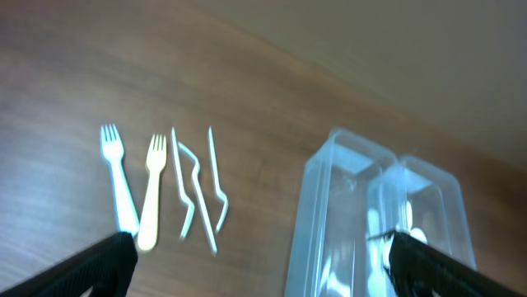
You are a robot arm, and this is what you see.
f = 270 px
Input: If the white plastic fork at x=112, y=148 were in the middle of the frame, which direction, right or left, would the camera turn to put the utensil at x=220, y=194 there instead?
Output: right
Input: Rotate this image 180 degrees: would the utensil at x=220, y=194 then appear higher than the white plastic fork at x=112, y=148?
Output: yes
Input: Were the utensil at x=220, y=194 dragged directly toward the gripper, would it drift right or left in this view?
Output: right
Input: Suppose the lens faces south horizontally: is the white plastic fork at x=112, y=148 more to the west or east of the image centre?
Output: east
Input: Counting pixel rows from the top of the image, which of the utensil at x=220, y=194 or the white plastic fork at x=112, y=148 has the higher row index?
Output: the utensil
